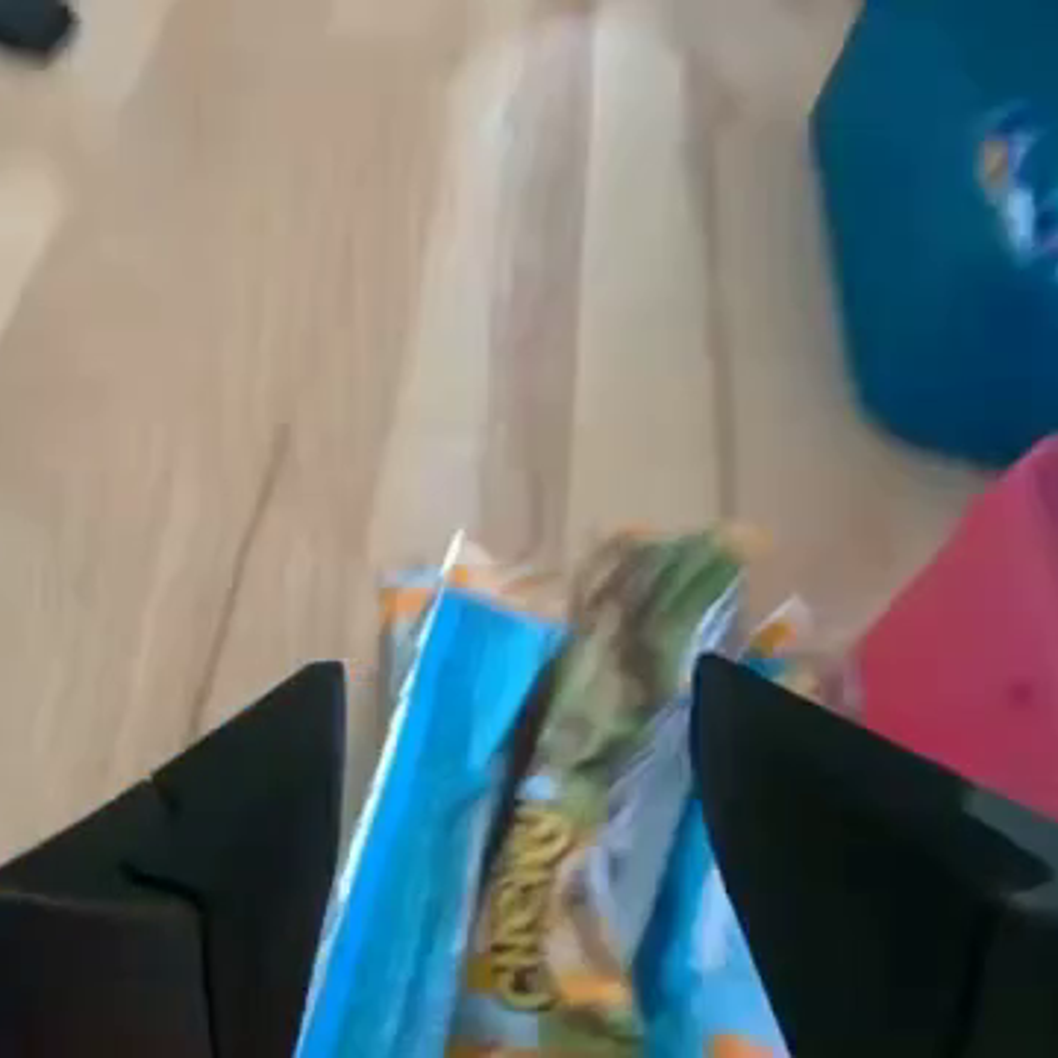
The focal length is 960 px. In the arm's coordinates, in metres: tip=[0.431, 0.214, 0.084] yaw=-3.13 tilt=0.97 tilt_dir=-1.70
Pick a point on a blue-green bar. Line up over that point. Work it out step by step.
Blue-green bar: at (551, 794)
Where the gripper would land: (412, 847)
Error right in the image ≈ 0.026 m
Error up in the image ≈ 0.013 m
Image right, in the arm's axes = (cos(yaw), sin(yaw)) = (cos(-3.13), sin(-3.13)) = (-1.000, -0.012)
Image up, in the arm's axes = (-sin(yaw), cos(yaw)) = (0.012, -1.000)
Move = error right × image right + error up × image up = 0.026 × (-1.000, -0.012) + 0.013 × (0.012, -1.000) = (-0.026, -0.013) m
New position = tip + move = (0.431, 0.214) + (-0.026, -0.013) = (0.405, 0.201) m
Length of the move = √((-0.026)² + (-0.013)²) = 0.029 m
Lined up before moving (within 0.02 m)? 0.029 ≥ 0.02, so no
